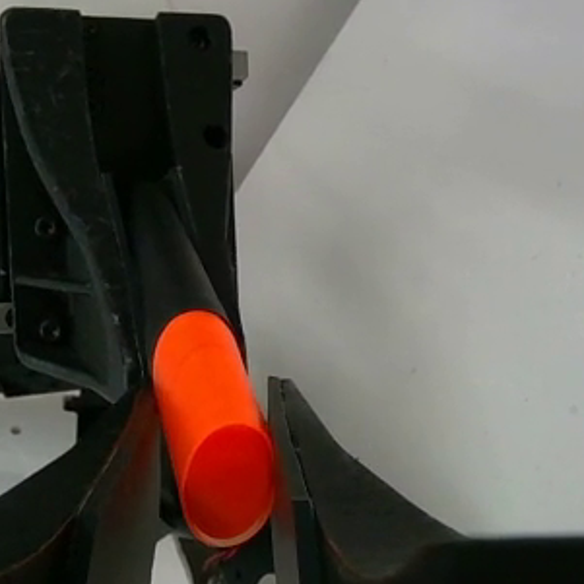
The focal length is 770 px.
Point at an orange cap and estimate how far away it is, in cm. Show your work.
Pixel: (216, 437)
Opposite edges: (165, 440), (261, 416)
Size in pixels = sqrt((261 - 165)^2 + (440 - 416)^2) = 99 px
Physical size ≈ 1.6 cm
Depth = focal length * physical size / size in pixels = 770 * 1.6 / 99 = 12.4 cm
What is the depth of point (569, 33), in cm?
46.8
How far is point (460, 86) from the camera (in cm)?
53.4
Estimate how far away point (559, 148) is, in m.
0.444
